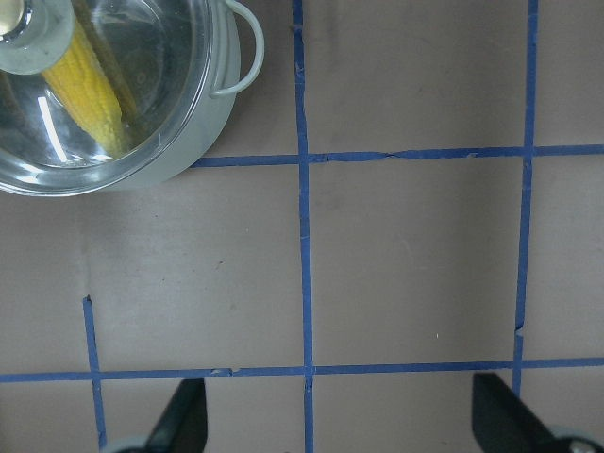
What translation of the gripper, in its own frame, lands the fingertips on the lid near (92,109)? Use centimeters.
19.2 centimetres left, then 13.3 centimetres up, then 22.9 centimetres forward
Checking alignment with the corn near (78,80): does the arm go left or right?
left
In the direction the gripper is pointing, how far off is the corn near (78,80)? Use centimeters.
roughly 22.4 centimetres
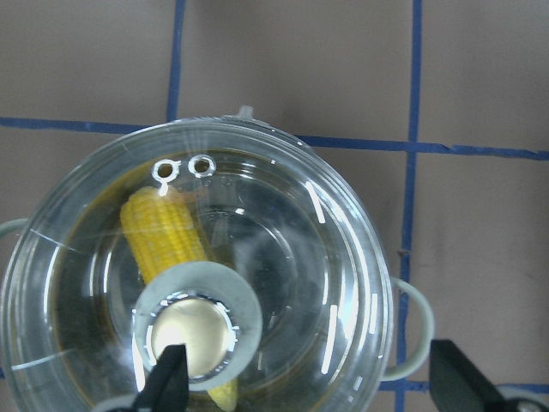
What translation of the gripper, in its own frame, lands the fingertips on the corn near (159,229)? Use centimeters.
9.7 centimetres left, then 2.6 centimetres up, then 13.4 centimetres forward
Checking alignment with the lid: does the arm go left or right?
left
In the direction the gripper is pointing, how far off is the lid? Use centimeters.
roughly 19.7 centimetres
